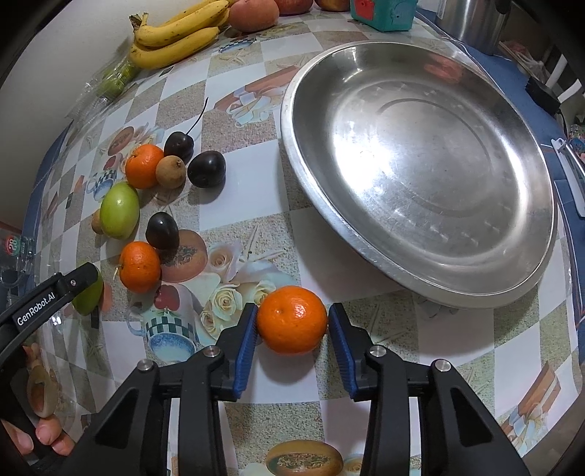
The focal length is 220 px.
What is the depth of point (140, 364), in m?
0.062
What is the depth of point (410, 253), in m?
0.123
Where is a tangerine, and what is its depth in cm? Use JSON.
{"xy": [291, 318], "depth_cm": 10.3}
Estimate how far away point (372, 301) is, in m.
0.126
